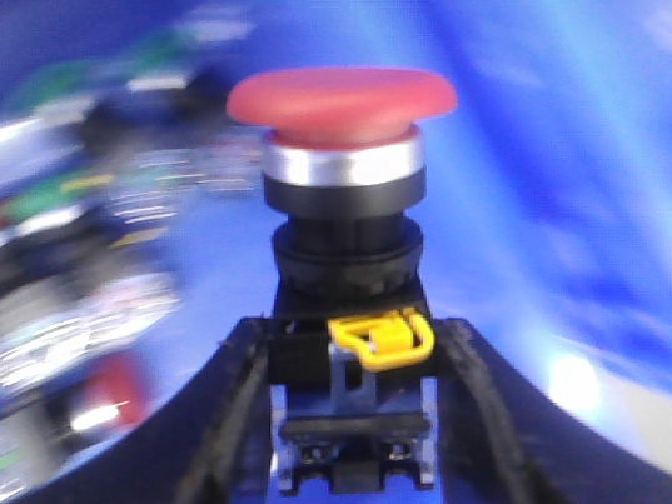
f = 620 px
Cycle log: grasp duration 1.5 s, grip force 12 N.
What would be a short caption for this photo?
Red mushroom push button up close

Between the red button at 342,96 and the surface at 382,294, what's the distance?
I'd say 1.4in.

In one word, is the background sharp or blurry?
Blurry

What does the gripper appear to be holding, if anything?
A red-topped push-button switch

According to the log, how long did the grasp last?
The grasp lasted 1.5 s.

